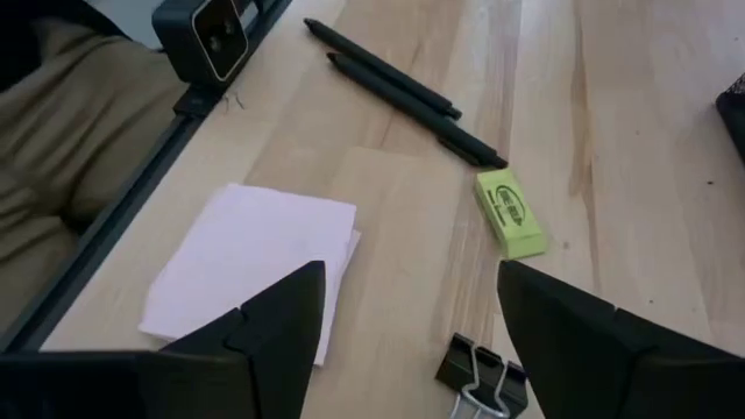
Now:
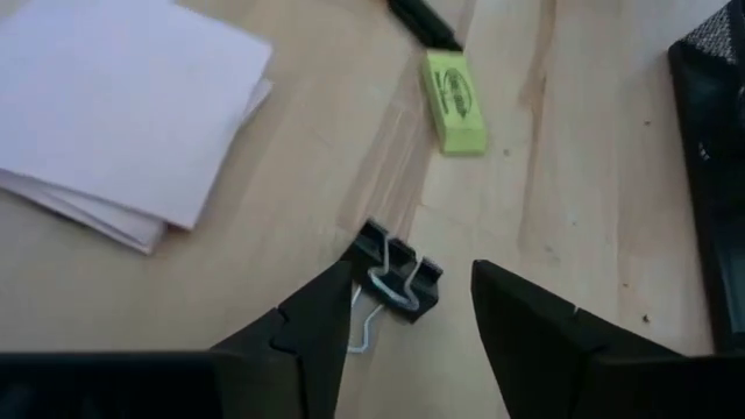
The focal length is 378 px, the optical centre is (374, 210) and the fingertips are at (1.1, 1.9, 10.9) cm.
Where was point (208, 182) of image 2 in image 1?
[329, 325]
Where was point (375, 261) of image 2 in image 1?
[467, 374]
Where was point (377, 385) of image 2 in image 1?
out of view
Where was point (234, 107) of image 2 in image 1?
[338, 262]
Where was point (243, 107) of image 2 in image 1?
[343, 257]
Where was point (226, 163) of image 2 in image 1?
[338, 305]
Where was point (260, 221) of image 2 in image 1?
[370, 349]
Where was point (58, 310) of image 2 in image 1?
out of view
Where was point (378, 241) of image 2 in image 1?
[467, 353]
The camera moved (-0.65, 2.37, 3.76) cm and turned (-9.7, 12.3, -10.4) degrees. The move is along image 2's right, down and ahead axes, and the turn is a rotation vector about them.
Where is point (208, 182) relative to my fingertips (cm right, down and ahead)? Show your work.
Same point in image 1: (329, 325)
Lens distortion: small
Without the rotation = (329, 325) rotated by (9.7, -12.3, 10.4) degrees = (232, 245)
Parallax in y = 245 - 182 = 63 px
Pixels from centre = 245 - 210 = 35 px
Depth = (focal length · move down - pixels from centre · move ahead) / parallax = (378 · 2.37 - 35 · 3.76) / 63 = (895.86 - 131.6) / 63 = 764.26 / 63 = 12.1 cm
Right of the camera = (x - centre x) · depth / focal length = (208 - 374) · 12.1 / 378 = -5.3 cm
Down from the camera = (y - centre y) · depth / focal length = (182 - 210) · 12.1 / 378 = -0.9 cm
From the fingertips = (right, down, depth) - fingertips = (-5.3, -0.9, 12.1) - (1.1, 1.9, 10.9) = (-6.4, -2.8, 1.2) cm
Is that point where the fingertips would close? no
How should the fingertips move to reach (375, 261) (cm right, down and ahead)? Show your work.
Same point in image 1: (467, 374)
Lens distortion: small
Without the rotation = (467, 374) rotated by (9.7, -12.3, 10.4) degrees = (359, 306)
Parallax in y = 306 - 261 = 45 px
Pixels from centre = 306 - 210 = 96 px
Depth = (focal length · move down - pixels from centre · move ahead) / parallax = (378 · 2.37 - 96 · 3.76) / 45 = (895.86 - 360.96) / 45 = 534.9 / 45 = 11.9 cm
Right of the camera = (x - centre x) · depth / focal length = (375 - 374) · 11.9 / 378 = 0.0 cm
Down from the camera = (y - centre y) · depth / focal length = (261 - 210) · 11.9 / 378 = 1.6 cm
From the fingertips = (right, down, depth) - fingertips = (0.0, 1.6, 11.9) - (1.1, 1.9, 10.9) = (-1.1, -0.3, 1.0) cm
Is that point where the fingertips would close? maybe
